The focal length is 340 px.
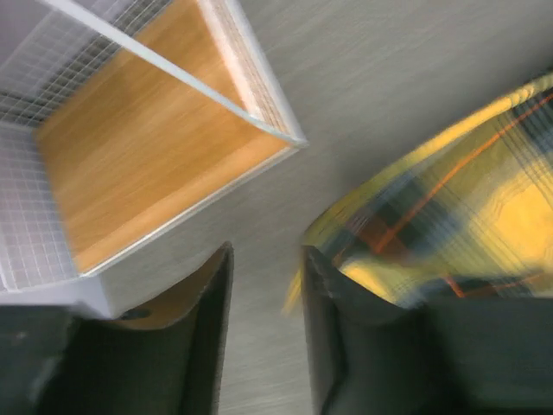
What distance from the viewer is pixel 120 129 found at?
36.9 cm

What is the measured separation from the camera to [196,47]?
329 mm

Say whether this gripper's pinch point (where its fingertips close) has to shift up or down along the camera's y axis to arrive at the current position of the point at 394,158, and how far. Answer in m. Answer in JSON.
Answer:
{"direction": "up", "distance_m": 0.058}

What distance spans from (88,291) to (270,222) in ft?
0.789

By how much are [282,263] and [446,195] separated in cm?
14.6

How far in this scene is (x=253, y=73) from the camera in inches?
12.21

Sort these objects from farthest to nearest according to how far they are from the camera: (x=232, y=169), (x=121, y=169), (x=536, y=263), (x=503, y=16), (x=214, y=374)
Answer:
(x=121, y=169)
(x=232, y=169)
(x=503, y=16)
(x=536, y=263)
(x=214, y=374)

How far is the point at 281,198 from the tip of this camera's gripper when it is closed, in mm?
158

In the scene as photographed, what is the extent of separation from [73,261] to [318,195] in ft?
0.982

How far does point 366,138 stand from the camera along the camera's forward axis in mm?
276

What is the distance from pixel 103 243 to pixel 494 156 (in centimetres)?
37.9

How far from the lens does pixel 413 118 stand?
262mm

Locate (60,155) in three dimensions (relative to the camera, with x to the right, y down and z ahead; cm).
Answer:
(-26.4, -6.6, 40.8)

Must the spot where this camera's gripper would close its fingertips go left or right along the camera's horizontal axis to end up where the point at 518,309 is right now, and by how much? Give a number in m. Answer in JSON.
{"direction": "right", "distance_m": 0.028}

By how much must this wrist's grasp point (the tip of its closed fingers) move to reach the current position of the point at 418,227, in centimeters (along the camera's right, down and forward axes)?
(9.9, -0.6, 7.8)

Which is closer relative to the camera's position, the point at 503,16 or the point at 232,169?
the point at 503,16

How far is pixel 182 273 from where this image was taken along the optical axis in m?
0.346

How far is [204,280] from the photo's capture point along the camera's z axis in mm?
101

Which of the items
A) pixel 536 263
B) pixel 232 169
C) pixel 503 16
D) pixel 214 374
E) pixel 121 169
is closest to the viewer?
pixel 214 374

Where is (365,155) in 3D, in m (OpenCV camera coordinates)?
(0.071, -0.044, 0.276)

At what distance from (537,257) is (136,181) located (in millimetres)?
353

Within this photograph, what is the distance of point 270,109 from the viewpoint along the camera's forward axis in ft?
0.986

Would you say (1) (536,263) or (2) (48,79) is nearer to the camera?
(1) (536,263)

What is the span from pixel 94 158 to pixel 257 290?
24.2 centimetres

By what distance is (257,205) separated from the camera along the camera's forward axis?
0.314 meters

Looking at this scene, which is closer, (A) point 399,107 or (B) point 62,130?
(A) point 399,107

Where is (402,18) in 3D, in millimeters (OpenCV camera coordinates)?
(99, -151, 267)
